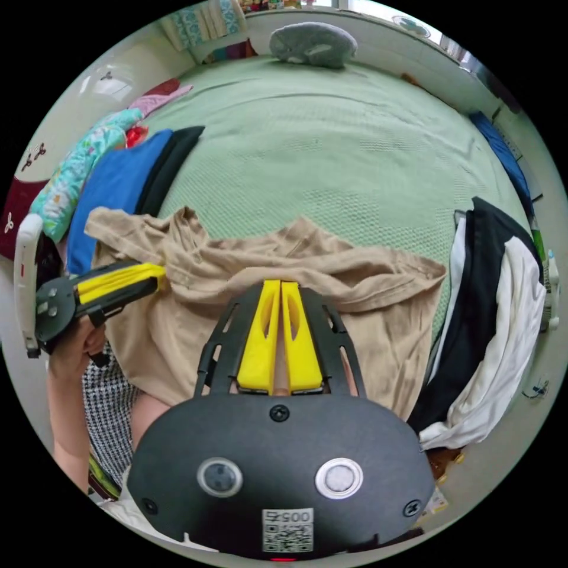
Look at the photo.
The spot at pixel column 216, row 205 is how far from the camera (centimetres)? Just the number.
24.4
Estimate the distance between the camera and the spot at pixel column 355, row 238. Answer in centimetres. Just the number.
21.9
What depth would a depth sensor at the camera report for the spot at pixel column 264, row 236 (centimetres)? Just the number.
23.1
What's the depth to the spot at pixel column 239, row 202 (centimetres)? Just the number.
24.1
What is the depth value of the spot at pixel column 399, row 186 (centimetres)? Just the number.
21.9
the spot at pixel column 316, row 181 further than 10 cm from cam
Yep
Distance between the spot at pixel column 316, row 181 and the spot at pixel column 399, row 186 please
Answer in centimetres. Just the number.
15.2
How far is the spot at pixel column 345, row 252 from where the picture was taken (centimetres)? Just the number.
20.9
